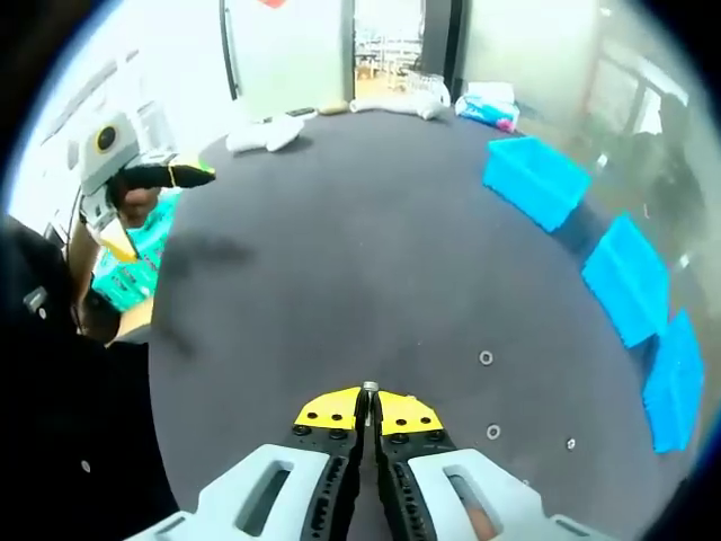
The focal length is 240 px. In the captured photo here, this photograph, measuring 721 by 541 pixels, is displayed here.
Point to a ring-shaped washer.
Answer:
[486,357]

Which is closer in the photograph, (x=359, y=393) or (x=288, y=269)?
(x=359, y=393)

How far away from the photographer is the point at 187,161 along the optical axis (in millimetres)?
143

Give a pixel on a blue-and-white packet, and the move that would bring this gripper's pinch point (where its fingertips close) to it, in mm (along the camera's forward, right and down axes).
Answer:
(490, 108), offset (243, 246, -421)

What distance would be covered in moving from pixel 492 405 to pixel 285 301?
0.159 meters

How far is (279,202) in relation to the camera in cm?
22.9

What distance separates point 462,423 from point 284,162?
34.0 cm

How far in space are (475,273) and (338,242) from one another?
0.116m

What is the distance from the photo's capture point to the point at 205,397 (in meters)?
0.119

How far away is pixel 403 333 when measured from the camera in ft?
0.500

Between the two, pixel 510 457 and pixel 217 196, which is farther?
pixel 217 196

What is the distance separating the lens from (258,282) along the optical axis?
0.173 meters

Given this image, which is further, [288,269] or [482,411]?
[288,269]

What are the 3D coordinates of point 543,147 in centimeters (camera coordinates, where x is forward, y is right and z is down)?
(26.0, 27.0, -20.6)

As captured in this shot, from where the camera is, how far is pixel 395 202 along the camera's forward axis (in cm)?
22.8

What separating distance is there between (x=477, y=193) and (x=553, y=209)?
9.3 centimetres

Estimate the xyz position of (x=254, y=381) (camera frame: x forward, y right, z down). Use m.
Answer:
(0.130, -0.076, 0.067)

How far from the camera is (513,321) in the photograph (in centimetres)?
15.5

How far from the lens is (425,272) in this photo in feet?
0.590
